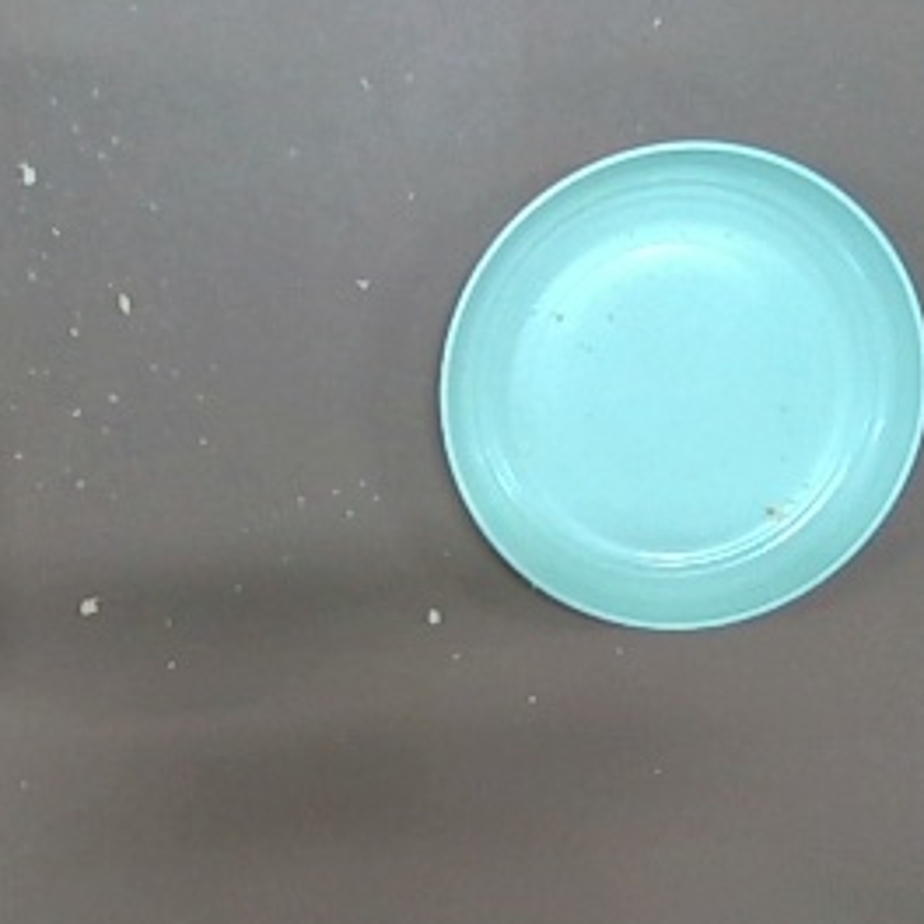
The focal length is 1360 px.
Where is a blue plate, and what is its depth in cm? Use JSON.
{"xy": [684, 386], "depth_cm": 56.8}
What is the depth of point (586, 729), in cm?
60.6
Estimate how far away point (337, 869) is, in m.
0.62
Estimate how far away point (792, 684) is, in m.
0.60
